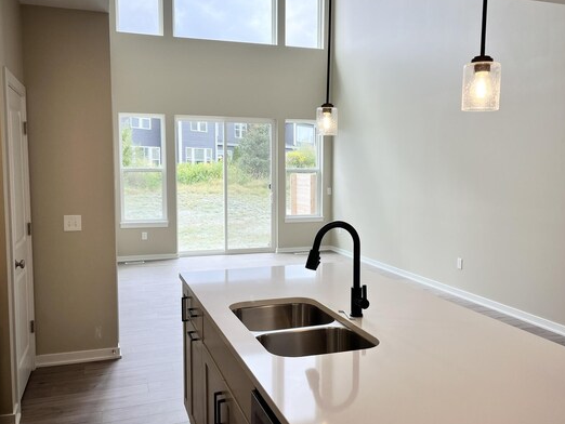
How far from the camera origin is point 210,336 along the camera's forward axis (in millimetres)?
2039

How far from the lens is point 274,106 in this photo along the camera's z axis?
8455 mm

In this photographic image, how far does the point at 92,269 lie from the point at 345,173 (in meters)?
5.42

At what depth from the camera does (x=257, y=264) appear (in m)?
7.59

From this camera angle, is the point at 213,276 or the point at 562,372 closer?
the point at 562,372

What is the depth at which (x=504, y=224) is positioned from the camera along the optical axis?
5.02m

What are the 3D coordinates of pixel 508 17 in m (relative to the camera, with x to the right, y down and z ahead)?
(2.28, -1.96, 4.92)

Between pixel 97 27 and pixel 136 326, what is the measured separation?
265cm

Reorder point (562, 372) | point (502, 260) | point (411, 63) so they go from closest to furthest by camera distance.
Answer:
point (562, 372)
point (502, 260)
point (411, 63)

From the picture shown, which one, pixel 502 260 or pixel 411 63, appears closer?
pixel 502 260

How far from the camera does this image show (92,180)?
3.65 metres

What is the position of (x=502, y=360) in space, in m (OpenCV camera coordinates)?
(0.68, 0.46, 1.49)

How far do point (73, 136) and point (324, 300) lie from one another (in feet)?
7.88

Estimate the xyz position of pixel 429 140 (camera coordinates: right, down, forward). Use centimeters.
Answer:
(186, -91, 618)

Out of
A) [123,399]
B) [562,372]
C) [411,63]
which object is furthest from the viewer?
[411,63]

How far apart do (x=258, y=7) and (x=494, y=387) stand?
8285mm

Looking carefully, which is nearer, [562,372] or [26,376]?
[562,372]

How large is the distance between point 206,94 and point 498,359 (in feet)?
23.8

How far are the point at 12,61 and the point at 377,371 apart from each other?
2874 millimetres

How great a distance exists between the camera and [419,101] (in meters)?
6.37

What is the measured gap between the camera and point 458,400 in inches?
48.2

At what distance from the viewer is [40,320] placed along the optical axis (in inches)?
142

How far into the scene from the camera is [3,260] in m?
2.70
